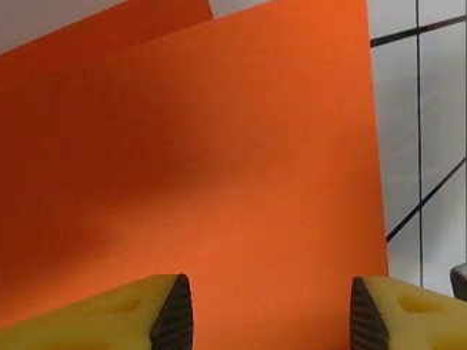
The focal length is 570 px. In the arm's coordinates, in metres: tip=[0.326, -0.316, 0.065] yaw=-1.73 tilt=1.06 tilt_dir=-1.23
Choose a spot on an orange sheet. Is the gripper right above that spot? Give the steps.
Orange sheet: pixel (206, 152)
Where the gripper would land: (106, 258)
Gap right in the picture ≈ 0.017 m
Gap up in the picture ≈ 0.021 m
Picture right, in the arm's axes = (cos(yaw), sin(yaw)) = (cos(-1.73), sin(-1.73)) = (-0.159, -0.987)
Picture up, in the arm's axes = (-sin(yaw), cos(yaw)) = (0.987, -0.159)
Move = gap right · picture right + gap up · picture up = 0.017 · (-0.159, -0.987) + 0.021 · (0.987, -0.159) = (0.018, -0.020) m
Goal = tip + move = (0.326, -0.316) + (0.018, -0.020) = (0.344, -0.336) m
Distance to move = √(0.018² + (-0.020)²) = 0.027 m
Lined up (within 0.02 m)? 0.027 ≥ 0.02, so no
